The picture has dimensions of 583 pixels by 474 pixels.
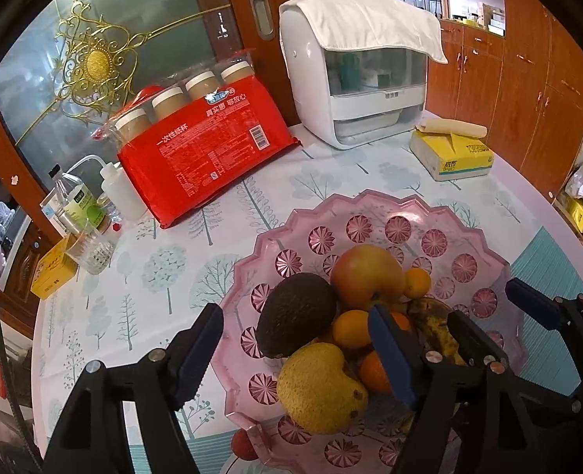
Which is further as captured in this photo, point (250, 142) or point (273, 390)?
point (250, 142)

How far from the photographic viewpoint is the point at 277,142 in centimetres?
40.4

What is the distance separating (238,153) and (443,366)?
386mm

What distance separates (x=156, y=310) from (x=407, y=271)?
1.021 ft

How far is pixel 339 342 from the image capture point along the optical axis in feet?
0.554

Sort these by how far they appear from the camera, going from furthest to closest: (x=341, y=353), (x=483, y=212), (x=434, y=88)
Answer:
(x=434, y=88) → (x=483, y=212) → (x=341, y=353)

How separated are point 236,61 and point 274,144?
175mm

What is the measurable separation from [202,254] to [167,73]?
15.56 inches

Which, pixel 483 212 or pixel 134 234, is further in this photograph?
pixel 134 234

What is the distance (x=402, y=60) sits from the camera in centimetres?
31.5

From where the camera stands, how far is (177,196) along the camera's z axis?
0.342m

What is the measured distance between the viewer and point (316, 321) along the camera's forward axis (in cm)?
17.6

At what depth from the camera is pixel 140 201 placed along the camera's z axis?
412 millimetres

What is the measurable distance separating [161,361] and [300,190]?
1.087 feet

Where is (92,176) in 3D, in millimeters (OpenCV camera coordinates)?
(-436, -137, 380)

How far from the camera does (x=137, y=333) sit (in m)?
0.259

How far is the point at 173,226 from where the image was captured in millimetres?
378

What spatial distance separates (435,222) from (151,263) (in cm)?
39.5

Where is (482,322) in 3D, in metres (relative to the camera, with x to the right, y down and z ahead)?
(0.179, 0.079, 0.162)

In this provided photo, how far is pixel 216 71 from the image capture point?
325 mm

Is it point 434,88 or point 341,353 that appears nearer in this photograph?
point 341,353

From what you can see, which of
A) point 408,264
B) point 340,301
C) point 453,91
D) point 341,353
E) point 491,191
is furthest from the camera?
point 453,91

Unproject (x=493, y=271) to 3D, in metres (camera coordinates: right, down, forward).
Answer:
(0.194, 0.031, 0.168)
